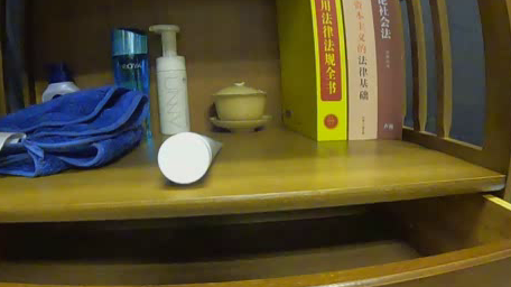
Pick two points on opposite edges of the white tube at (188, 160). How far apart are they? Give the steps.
True size: about 4.3 cm
Edges: (158, 148), (210, 170)
Apparent size = sqrt((210 - 158)^2 + (170 - 148)^2) = 56 px
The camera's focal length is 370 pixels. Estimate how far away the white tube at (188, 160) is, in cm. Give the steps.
Depth = focal length * true size / apparent size = 370 * 4.3 / 56 = 28.4 cm
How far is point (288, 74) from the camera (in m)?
0.541
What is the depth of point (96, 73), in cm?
58.2
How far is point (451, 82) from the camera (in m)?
0.329
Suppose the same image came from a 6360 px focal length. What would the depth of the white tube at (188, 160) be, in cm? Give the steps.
Depth = focal length * true size / apparent size = 6360 * 4.3 / 56 = 488.4 cm
